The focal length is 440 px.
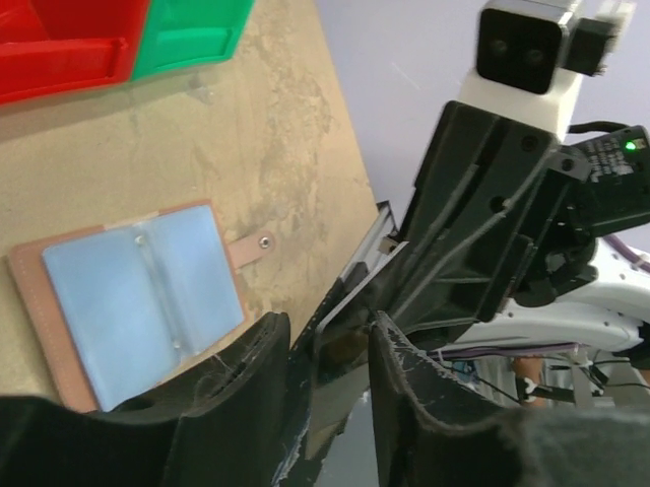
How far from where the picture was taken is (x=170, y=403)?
2.82 inches

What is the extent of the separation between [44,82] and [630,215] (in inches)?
13.06

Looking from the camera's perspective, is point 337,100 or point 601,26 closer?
point 601,26

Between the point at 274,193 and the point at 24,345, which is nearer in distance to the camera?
the point at 24,345

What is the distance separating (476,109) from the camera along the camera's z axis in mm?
215

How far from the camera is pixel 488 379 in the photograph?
122.8cm

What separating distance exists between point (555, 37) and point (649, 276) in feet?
0.96

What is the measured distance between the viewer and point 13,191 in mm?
225

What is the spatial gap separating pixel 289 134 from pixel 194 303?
10.09 inches

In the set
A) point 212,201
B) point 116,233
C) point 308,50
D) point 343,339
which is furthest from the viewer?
point 308,50

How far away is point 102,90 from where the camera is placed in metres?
0.28

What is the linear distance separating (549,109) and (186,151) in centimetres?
25.4

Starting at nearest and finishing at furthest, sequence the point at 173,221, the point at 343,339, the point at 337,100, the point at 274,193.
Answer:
1. the point at 343,339
2. the point at 173,221
3. the point at 274,193
4. the point at 337,100

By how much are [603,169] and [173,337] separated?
0.954 ft

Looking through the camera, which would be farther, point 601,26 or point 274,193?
point 274,193

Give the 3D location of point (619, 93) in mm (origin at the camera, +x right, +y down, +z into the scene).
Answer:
(398, -203, 566)

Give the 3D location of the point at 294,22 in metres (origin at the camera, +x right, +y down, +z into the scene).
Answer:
(-0.039, -0.283, 0.563)

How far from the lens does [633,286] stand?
0.36 metres

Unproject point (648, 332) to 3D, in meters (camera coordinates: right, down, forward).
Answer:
(0.344, 0.095, 0.440)

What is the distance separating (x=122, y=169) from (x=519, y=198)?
238 millimetres

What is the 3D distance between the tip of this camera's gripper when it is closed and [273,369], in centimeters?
5.0

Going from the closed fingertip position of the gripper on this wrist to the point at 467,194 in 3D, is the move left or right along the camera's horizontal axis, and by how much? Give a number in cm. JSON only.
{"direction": "right", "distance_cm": 6.7}

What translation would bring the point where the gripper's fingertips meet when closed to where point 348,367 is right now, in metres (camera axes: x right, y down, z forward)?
(0.009, 0.023, 0.025)

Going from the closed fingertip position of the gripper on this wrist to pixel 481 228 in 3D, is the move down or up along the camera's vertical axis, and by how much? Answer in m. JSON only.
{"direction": "up", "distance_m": 0.033}

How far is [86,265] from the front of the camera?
242 millimetres

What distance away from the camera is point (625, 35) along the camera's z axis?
0.54 metres

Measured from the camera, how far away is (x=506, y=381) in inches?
50.67
